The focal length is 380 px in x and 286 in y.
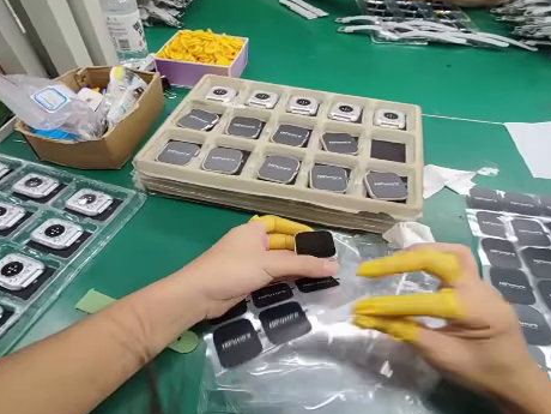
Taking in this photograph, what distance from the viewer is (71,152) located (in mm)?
410

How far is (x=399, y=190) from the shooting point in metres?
0.389

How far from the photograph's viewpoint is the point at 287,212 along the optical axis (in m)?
0.405

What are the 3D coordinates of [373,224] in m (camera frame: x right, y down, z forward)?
(0.100, 0.023, 0.406)

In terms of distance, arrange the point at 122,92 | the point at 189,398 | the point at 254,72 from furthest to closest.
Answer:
1. the point at 254,72
2. the point at 122,92
3. the point at 189,398

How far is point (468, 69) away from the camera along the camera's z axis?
27.09 inches

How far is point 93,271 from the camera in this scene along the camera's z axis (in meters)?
0.384

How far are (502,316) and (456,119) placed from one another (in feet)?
1.487

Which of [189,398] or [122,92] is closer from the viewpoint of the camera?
[189,398]

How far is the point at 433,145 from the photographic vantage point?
55.7 cm

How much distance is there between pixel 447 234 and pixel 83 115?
0.443m

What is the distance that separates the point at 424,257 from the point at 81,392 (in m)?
0.261

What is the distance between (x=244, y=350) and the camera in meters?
0.301

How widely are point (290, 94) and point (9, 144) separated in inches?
15.26

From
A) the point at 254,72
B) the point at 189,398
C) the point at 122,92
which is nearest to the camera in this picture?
the point at 189,398

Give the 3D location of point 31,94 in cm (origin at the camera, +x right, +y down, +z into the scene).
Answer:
(-28.3, -17.2, 41.0)

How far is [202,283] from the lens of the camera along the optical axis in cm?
30.1

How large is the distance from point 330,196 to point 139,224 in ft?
0.690

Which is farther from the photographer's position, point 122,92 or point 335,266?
point 122,92

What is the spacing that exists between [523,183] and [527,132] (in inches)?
5.35

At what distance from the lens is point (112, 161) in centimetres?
44.0

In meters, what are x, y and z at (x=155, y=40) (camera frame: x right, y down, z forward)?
(-0.256, -0.470, 0.756)
